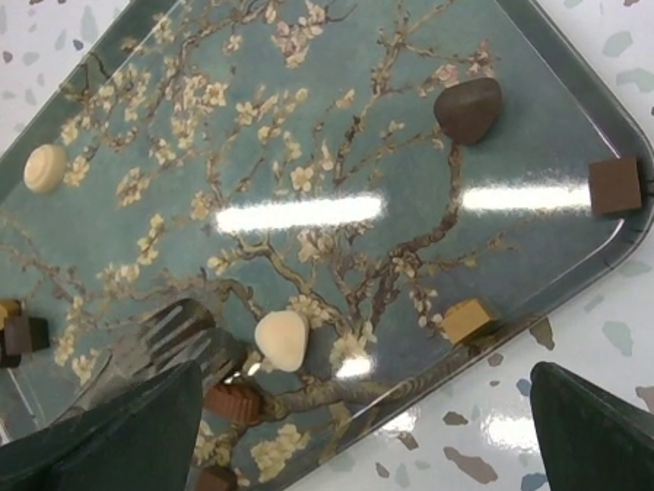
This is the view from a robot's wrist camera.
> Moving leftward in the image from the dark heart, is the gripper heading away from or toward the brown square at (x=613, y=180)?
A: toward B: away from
B
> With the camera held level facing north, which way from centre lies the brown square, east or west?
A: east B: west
A
